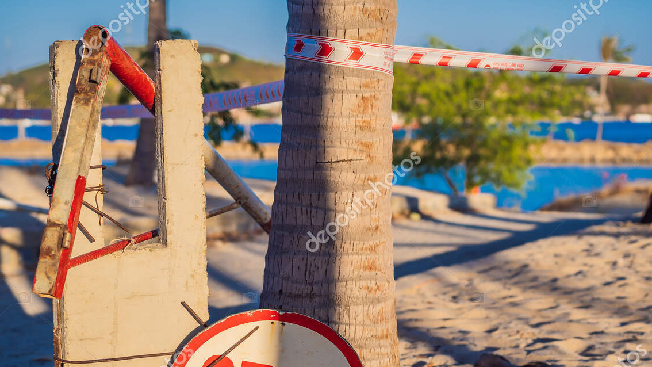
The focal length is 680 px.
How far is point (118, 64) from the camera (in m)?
2.723
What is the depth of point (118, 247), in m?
2.662
